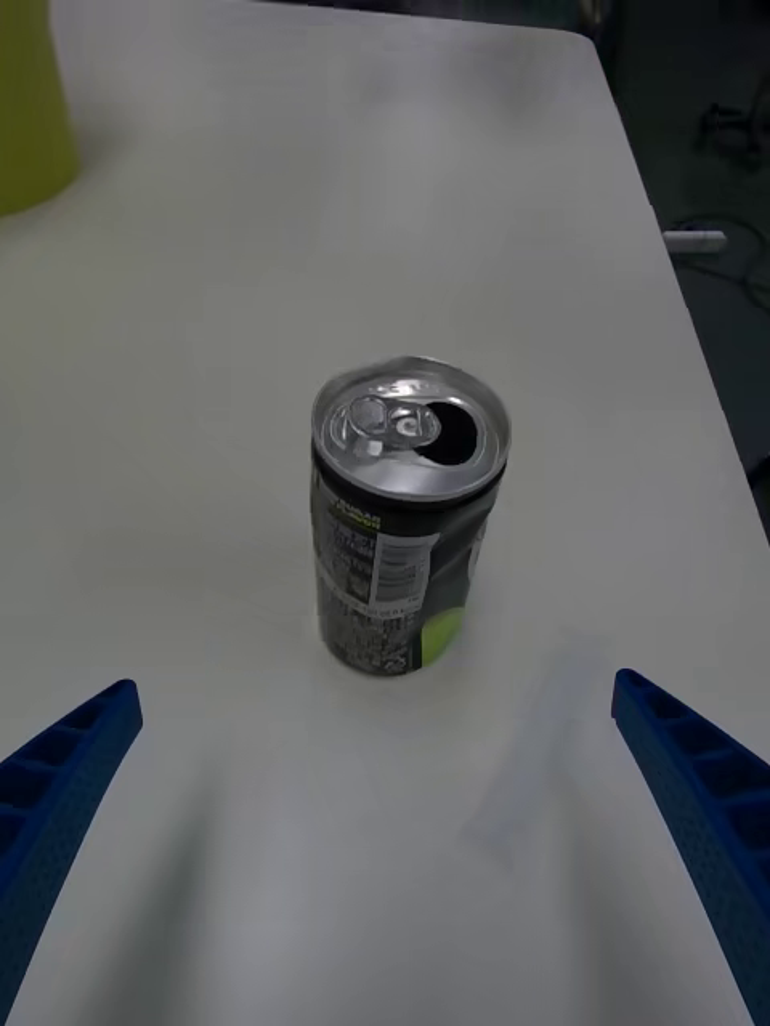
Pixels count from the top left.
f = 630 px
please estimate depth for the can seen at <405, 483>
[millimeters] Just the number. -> 153
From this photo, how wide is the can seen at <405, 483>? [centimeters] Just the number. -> 5
